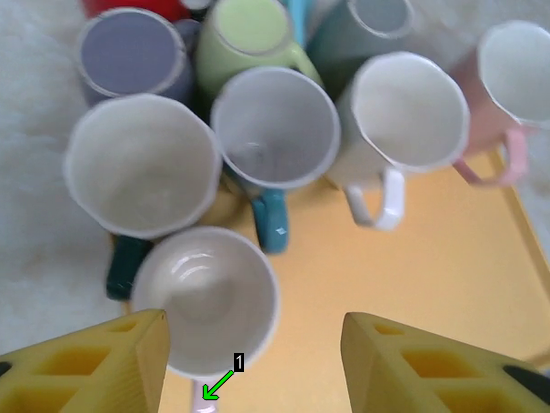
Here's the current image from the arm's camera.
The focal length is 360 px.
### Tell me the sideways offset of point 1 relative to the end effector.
1.1 inches to the left

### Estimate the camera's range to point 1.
7.9 inches

